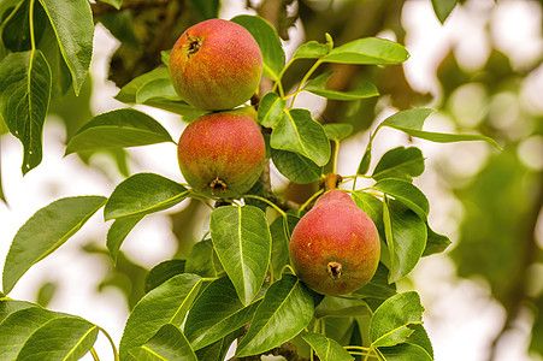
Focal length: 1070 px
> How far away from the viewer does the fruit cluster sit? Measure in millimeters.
~715 mm
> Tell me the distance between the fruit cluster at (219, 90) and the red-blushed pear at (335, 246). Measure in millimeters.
~133 mm
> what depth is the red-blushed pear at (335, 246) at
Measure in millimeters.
~672 mm
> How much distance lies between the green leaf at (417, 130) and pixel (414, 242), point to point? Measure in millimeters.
~82 mm
